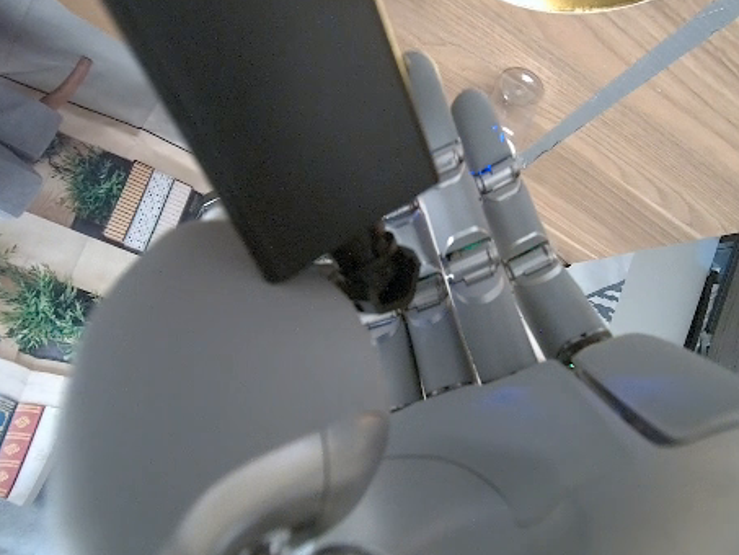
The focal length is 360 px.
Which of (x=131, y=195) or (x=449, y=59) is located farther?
(x=131, y=195)

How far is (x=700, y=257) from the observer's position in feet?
6.747

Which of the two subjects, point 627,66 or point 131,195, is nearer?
point 627,66

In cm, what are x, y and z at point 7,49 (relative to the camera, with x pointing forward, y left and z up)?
(67.7, 60.5, 35.0)

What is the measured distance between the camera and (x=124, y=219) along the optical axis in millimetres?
636

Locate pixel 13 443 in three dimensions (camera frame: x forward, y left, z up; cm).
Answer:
(61.4, 56.3, -24.4)

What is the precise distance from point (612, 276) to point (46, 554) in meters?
1.175

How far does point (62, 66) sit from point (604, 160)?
862 mm

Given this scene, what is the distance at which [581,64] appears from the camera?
11.69 inches

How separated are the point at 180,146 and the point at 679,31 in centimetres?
68.0

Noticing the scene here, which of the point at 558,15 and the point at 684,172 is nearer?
the point at 558,15

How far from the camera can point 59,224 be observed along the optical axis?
0.615 meters

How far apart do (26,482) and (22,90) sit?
0.589m

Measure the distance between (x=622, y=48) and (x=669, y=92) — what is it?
0.177ft

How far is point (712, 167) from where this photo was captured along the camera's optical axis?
317 mm

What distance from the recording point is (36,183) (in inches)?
24.03

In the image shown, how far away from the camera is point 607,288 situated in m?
0.823

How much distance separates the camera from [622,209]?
440 mm

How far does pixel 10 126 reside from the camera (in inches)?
24.95

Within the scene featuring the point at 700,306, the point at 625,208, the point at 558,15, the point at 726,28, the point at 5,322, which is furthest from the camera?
the point at 700,306

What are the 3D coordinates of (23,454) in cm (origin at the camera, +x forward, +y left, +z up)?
(61.8, 55.2, -26.3)

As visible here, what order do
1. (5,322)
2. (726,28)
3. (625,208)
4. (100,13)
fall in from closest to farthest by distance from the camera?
(726,28) < (625,208) < (100,13) < (5,322)

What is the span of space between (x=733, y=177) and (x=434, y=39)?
300mm
